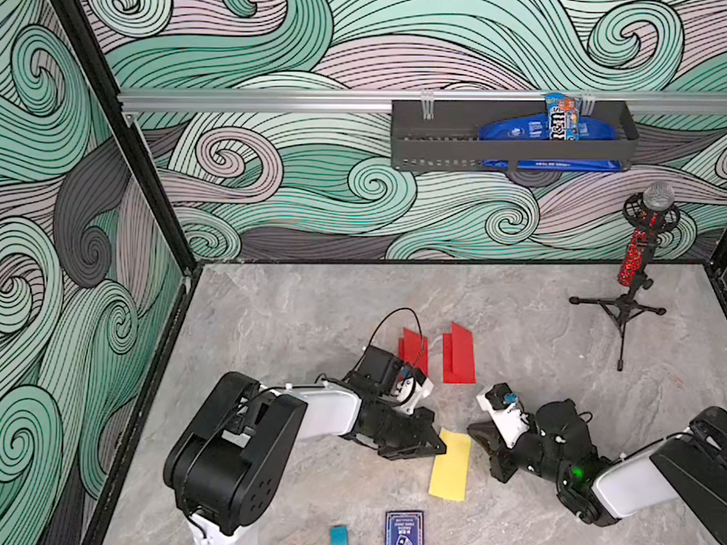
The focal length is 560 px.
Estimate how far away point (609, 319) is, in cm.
112.3
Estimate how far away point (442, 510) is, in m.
0.883
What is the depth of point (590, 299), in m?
1.163
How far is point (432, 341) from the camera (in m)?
1.103
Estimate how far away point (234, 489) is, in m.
0.506
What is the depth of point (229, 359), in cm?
107.3
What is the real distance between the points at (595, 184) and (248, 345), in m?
0.764
